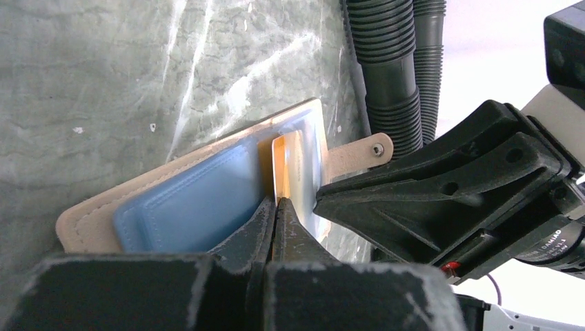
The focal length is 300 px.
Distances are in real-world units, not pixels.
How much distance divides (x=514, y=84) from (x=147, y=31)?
32.88 inches

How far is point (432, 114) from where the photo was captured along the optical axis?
41.8 cm

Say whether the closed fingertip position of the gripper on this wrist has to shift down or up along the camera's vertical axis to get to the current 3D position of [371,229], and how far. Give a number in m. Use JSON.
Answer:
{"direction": "down", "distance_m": 0.024}

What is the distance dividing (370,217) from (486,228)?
0.063 m

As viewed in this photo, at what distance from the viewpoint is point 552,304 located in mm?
670

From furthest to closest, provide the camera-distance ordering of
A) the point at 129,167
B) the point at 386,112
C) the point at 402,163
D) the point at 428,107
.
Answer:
the point at 428,107 > the point at 386,112 > the point at 402,163 > the point at 129,167

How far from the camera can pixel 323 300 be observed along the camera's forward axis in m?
0.031

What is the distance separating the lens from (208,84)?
0.121 metres

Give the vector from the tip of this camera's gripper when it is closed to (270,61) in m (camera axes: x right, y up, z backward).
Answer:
(-0.005, 0.073, -0.006)

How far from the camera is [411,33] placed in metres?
0.220

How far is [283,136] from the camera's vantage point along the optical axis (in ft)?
0.513

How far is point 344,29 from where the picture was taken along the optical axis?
0.762 feet

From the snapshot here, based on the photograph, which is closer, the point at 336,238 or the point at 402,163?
the point at 402,163

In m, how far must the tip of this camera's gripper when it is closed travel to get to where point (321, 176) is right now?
0.064

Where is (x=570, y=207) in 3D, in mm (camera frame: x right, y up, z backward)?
(125, -18, -132)

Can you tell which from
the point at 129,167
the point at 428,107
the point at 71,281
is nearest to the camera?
the point at 71,281

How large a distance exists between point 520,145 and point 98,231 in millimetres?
175

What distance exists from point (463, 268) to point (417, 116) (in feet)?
0.446

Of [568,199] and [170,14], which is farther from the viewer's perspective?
[568,199]

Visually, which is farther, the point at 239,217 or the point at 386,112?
the point at 386,112

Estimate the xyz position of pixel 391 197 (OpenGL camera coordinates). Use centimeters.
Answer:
(5.7, -1.7, -16.9)

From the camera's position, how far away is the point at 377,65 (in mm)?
231

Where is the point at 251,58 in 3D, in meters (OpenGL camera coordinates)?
(-0.019, 0.052, -0.142)

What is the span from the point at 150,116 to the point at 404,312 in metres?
0.098

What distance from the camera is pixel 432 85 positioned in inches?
16.32

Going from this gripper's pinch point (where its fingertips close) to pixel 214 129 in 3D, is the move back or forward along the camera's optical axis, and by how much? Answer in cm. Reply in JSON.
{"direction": "back", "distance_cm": 2.3}

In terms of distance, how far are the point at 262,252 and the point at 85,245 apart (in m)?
0.051
